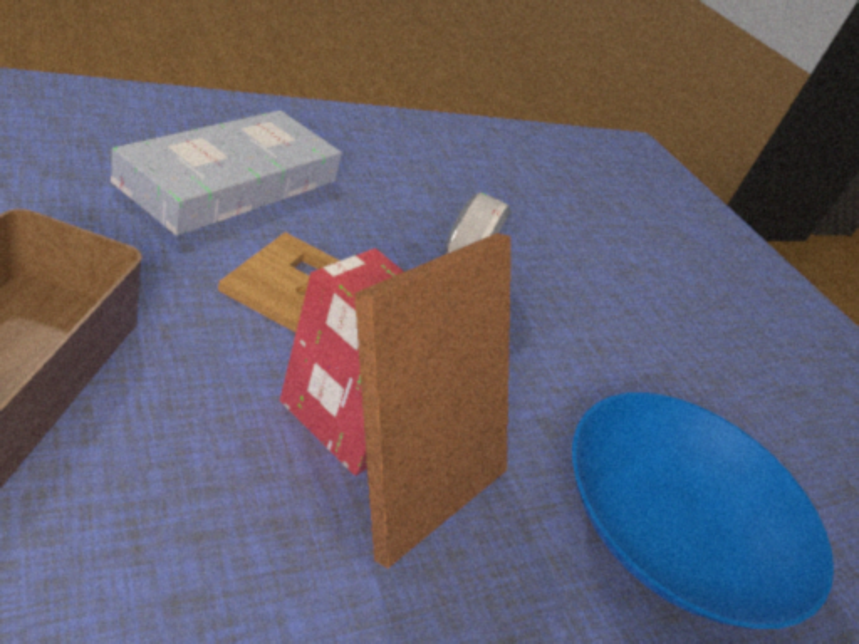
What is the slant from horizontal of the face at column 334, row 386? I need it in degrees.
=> About 90°.
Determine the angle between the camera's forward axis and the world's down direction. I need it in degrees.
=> About 52°.
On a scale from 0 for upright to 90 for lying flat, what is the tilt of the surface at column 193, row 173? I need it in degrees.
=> About 90°.
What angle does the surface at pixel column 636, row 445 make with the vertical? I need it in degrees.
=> About 52°.
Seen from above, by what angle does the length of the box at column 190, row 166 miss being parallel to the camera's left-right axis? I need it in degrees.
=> About 52°.
